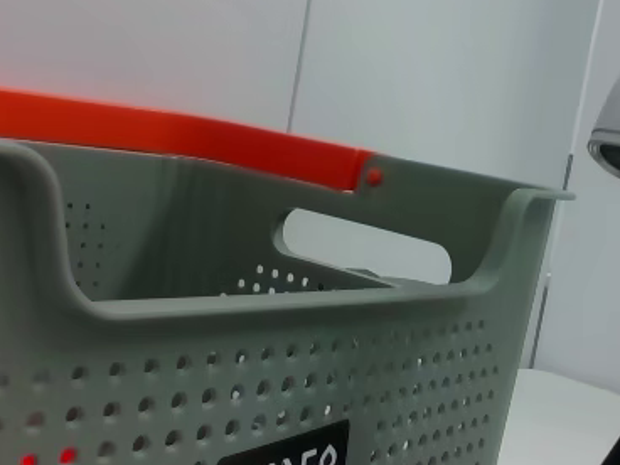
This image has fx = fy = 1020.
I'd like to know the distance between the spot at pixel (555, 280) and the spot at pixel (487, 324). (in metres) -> Looks like 0.600 m.
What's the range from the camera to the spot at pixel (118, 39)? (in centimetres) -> The camera is 54.6 cm from the spot at pixel (118, 39).
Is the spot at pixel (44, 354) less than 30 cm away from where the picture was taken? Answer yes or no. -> yes
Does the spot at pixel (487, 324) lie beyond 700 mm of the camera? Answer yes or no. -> no
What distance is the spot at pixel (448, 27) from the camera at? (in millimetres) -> That's 761 mm.
